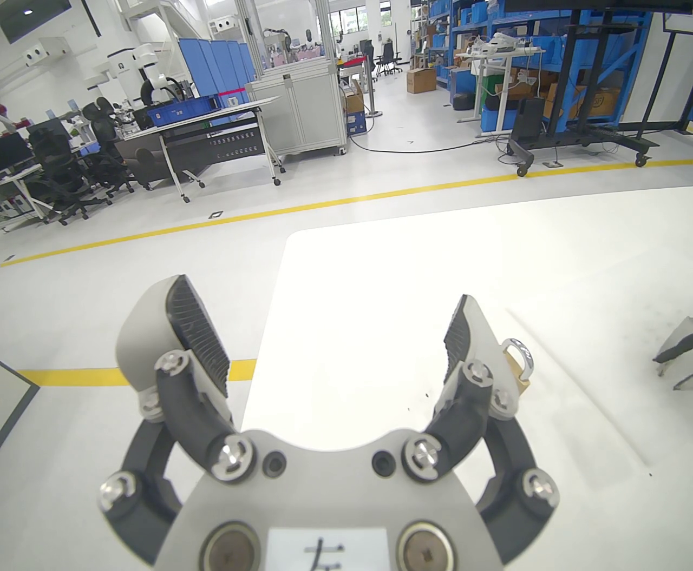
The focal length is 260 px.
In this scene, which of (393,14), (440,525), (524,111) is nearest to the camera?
(440,525)

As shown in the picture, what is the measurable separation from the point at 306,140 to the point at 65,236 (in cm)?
287.7

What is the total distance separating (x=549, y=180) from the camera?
182.1 centimetres

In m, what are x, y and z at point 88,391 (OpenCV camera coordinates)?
(-1.199, 0.511, 1.168)

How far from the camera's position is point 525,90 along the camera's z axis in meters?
2.38

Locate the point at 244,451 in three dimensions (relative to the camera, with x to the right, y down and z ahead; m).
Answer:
(-0.022, 0.040, 0.060)

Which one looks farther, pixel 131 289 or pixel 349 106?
pixel 349 106

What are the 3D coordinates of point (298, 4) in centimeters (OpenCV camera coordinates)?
(-38.6, -277.0, 235.5)

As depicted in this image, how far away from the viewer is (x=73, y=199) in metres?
2.94

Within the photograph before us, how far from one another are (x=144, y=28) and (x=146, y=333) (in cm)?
693.5

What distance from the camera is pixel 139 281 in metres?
1.77

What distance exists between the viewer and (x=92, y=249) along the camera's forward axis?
227.5 cm

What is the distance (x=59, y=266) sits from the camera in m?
2.17

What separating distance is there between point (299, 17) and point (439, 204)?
246.9 cm

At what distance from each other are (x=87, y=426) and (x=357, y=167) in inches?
104.64

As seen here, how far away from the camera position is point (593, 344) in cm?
27.4

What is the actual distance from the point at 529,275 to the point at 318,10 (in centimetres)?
297.9

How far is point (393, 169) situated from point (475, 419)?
2611mm

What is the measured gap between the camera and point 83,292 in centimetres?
180.4

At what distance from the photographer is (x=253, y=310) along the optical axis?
139.2cm

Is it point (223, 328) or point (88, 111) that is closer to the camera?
point (223, 328)

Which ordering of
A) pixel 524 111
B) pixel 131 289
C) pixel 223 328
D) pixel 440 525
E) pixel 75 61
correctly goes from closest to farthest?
pixel 440 525, pixel 223 328, pixel 131 289, pixel 524 111, pixel 75 61

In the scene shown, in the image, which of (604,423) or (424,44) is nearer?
(604,423)
